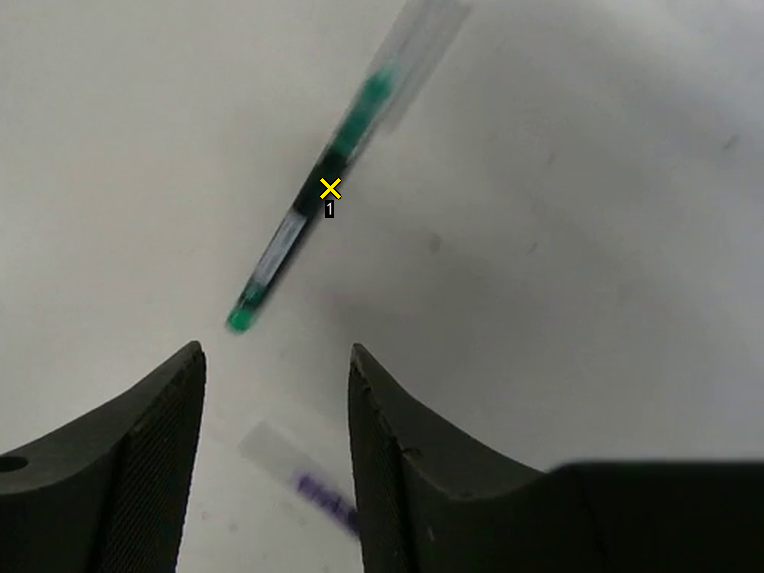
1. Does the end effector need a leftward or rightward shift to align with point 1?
right
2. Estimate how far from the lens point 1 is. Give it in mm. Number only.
199
